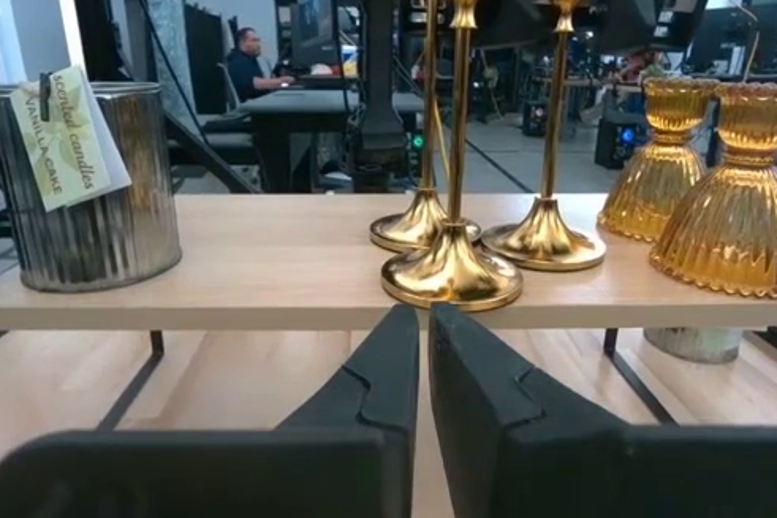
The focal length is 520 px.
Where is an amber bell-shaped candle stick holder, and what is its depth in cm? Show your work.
Position in the image: (733, 243)
Endpoints: (731, 294), (738, 85)
Size in the image = sqrt((738 - 731)**2 + (294 - 85)**2) = 209 px
Physical size ~ 9.5 cm
Distance from the camera = focal length * physical size / size in the image = 520 * 9.5 / 209 = 23.6 cm
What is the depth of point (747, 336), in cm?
48.8
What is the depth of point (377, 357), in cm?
7.7
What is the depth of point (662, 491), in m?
0.036
